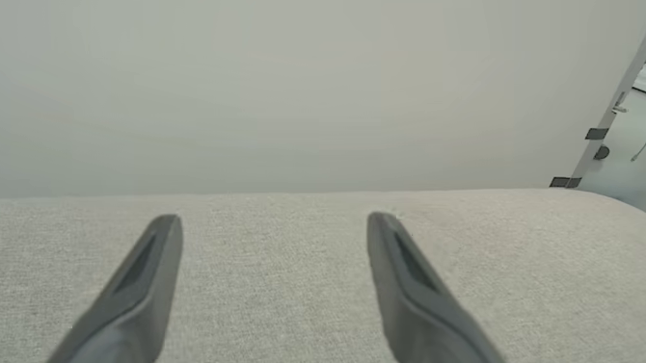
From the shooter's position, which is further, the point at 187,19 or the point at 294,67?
the point at 294,67

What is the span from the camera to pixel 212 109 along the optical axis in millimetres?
602

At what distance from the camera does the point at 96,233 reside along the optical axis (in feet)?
1.07

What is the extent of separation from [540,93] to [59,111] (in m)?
0.69

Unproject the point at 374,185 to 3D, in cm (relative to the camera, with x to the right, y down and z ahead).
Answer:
(7.9, 0.5, 75.0)

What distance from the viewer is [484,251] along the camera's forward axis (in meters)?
0.43

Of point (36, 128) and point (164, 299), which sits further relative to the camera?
point (36, 128)

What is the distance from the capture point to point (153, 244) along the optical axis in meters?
0.09

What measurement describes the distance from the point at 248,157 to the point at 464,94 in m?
0.33

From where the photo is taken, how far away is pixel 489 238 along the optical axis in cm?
45.4

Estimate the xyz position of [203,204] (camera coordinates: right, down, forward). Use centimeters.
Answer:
(-10.7, 2.0, 41.5)

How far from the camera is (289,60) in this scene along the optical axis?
604mm

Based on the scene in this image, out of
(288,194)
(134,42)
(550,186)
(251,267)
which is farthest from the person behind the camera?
(550,186)

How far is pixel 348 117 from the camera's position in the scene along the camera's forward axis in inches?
26.55

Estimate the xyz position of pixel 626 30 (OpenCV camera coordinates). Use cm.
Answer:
(44.4, -22.3, 75.4)

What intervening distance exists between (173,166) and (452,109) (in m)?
0.41

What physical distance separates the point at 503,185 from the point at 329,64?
39.8cm

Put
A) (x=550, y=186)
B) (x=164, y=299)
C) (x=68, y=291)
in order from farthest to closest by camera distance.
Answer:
(x=550, y=186), (x=68, y=291), (x=164, y=299)

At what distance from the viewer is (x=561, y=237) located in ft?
1.62

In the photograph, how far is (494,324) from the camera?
0.33 meters

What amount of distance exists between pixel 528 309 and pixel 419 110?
399 millimetres

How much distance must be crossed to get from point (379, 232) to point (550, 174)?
84.7 cm
